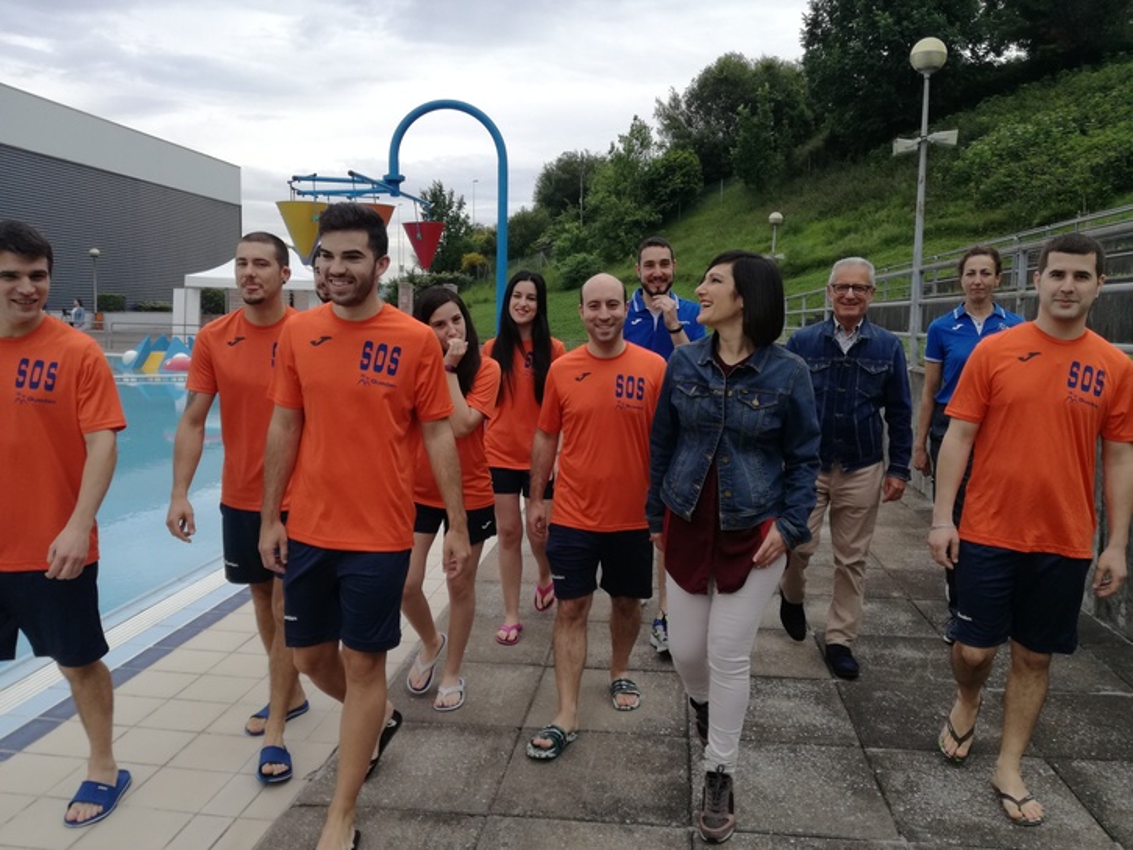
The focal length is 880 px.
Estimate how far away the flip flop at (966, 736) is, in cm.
305.4
